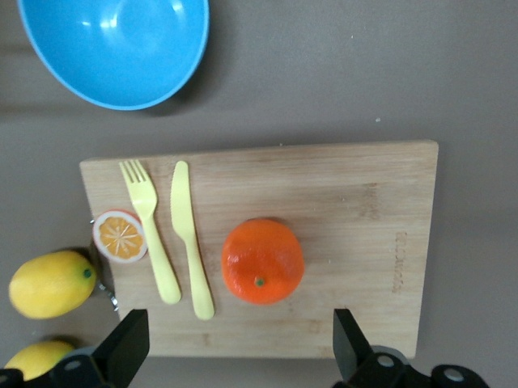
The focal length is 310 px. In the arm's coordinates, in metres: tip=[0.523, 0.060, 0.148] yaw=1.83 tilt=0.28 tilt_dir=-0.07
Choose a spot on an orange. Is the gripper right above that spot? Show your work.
Orange: pixel (261, 255)
Going straight down, the gripper lands at: (264, 209)
Error right in the image ≈ 0.002 m
Error up in the image ≈ -0.019 m
Image right, in the arm's axes = (cos(yaw), sin(yaw)) = (cos(1.83), sin(1.83)) = (-0.256, 0.967)
Image up, in the arm's axes = (-sin(yaw), cos(yaw)) = (-0.967, -0.256)
Move = error right × image right + error up × image up = 0.002 × (-0.256, 0.967) + (-0.019) × (-0.967, -0.256) = (0.018, 0.007) m
New position = tip + move = (0.523, 0.060) + (0.018, 0.007) = (0.541, 0.067) m
Distance to move = √(0.018² + 0.007²) = 0.019 m
Lined up (within 0.02 m)? 0.019 < 0.02, so yes
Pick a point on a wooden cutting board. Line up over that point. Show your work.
Wooden cutting board: pixel (354, 201)
Going straight down, the gripper lands at: (264, 209)
Error right in the image ≈ 0.084 m
Error up in the image ≈ 0.009 m
Image right, in the arm's axes = (cos(yaw), sin(yaw)) = (cos(1.83), sin(1.83)) = (-0.256, 0.967)
Image up, in the arm's axes = (-sin(yaw), cos(yaw)) = (-0.967, -0.256)
Move = error right × image right + error up × image up = 0.084 × (-0.256, 0.967) + 0.009 × (-0.967, -0.256) = (-0.030, 0.079) m
New position = tip + move = (0.523, 0.060) + (-0.030, 0.079) = (0.493, 0.139) m
Distance to move = √((-0.030)² + 0.079²) = 0.085 m
Lined up before moving (within 0.02 m)? 0.085 ≥ 0.02, so no
